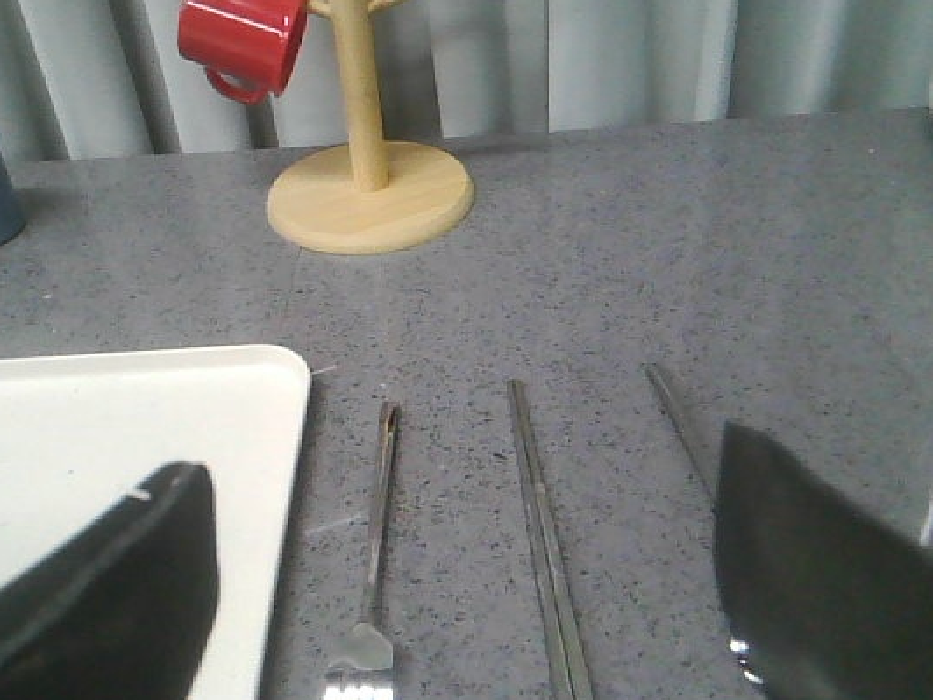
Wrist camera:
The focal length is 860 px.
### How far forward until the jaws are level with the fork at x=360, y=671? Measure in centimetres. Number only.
15.9

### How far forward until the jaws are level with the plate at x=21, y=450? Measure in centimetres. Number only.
27.8

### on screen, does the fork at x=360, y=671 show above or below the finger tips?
below

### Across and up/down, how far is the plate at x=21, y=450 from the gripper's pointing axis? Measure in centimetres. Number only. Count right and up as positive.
[-22.1, -16.0]

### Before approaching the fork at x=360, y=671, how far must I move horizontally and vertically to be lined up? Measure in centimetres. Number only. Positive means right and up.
[-4.0, -18.3]

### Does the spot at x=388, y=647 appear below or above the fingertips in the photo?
below

